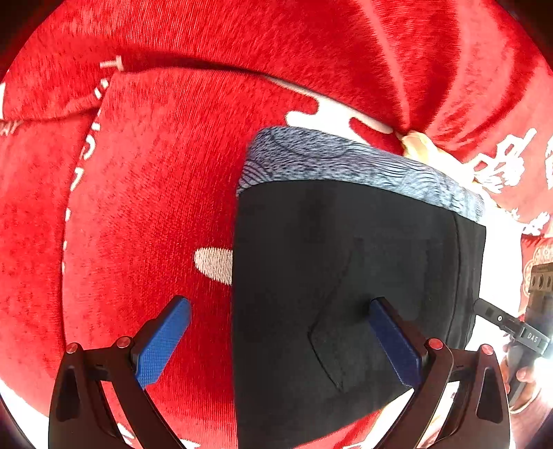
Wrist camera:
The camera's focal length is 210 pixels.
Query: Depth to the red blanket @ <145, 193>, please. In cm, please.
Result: It's 14.6 cm away.
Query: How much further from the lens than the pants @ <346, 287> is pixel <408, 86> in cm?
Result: 2.6 cm, approximately.
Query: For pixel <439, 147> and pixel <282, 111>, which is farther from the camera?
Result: Pixel <439, 147>, by depth.
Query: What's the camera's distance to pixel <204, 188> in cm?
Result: The depth is 15.7 cm.
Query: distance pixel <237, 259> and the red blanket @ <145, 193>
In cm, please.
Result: Looks like 10.3 cm.
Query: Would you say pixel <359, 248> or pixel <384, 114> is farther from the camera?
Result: I think pixel <384, 114>.
